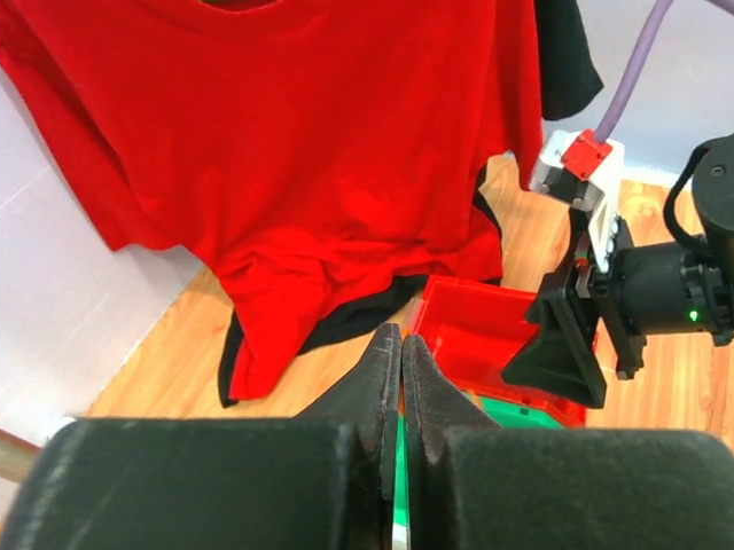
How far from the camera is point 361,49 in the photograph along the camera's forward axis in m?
0.445

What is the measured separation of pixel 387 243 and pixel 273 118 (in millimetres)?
199

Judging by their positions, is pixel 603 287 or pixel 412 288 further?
pixel 412 288

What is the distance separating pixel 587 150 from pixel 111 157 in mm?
442

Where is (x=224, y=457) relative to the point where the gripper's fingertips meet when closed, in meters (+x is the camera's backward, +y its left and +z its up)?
(0.115, 0.020, 0.008)

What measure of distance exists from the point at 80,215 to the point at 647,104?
27.94 inches

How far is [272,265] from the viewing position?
0.600 m

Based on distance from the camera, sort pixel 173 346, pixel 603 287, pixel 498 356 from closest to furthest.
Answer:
pixel 603 287
pixel 498 356
pixel 173 346

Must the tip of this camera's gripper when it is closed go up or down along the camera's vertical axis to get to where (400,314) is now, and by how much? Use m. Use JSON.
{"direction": "down", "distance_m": 0.027}

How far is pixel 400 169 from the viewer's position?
1.799 feet

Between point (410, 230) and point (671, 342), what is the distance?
0.315 m

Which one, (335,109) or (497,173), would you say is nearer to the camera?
(335,109)

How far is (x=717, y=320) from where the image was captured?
25.8cm

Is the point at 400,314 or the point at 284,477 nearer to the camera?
the point at 284,477

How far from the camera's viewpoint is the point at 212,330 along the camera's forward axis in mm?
632

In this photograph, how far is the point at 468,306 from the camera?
52.9 cm

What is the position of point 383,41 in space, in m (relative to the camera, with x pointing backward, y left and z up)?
(-0.441, -0.015, 0.207)

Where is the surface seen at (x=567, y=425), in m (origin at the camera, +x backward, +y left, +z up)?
(-0.425, -0.178, -0.134)

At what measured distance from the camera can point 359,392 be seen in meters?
0.095

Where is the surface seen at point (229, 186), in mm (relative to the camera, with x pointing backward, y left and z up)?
(-560, 150, 98)

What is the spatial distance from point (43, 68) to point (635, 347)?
0.512 metres

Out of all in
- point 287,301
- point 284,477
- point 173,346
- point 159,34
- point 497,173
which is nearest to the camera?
point 284,477

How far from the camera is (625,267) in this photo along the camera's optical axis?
28.7 cm

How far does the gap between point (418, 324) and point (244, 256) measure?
9.64 inches

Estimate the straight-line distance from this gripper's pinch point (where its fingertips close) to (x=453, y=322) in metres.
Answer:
0.424

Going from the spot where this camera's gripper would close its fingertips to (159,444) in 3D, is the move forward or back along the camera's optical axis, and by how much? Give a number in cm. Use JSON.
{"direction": "back", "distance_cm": 11.4}

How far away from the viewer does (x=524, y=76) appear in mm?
454
